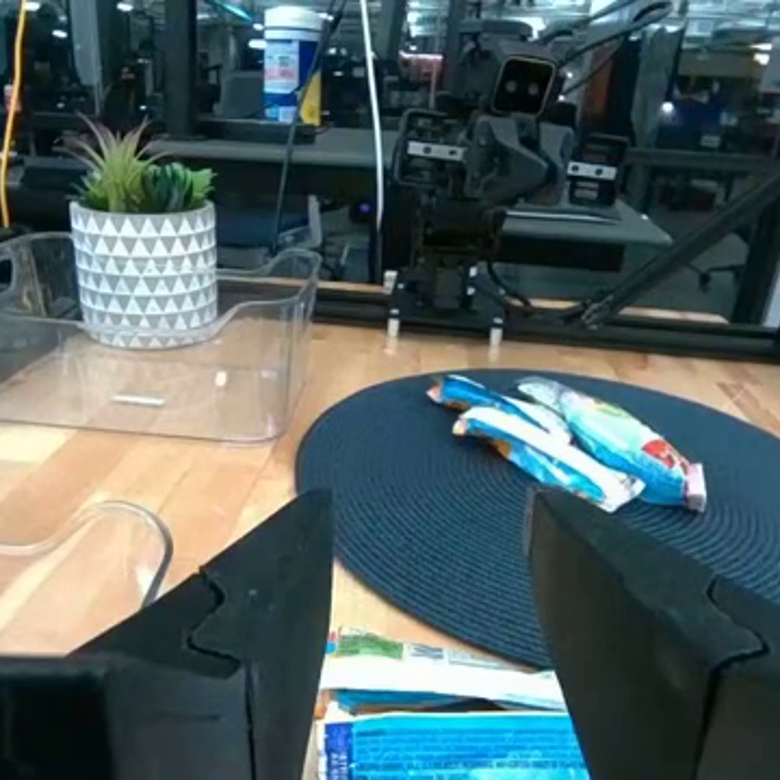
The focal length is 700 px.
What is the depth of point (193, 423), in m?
0.507
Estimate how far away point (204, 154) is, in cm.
106.2
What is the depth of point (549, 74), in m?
0.536
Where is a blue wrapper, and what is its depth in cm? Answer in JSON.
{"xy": [547, 458], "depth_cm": 47.0}
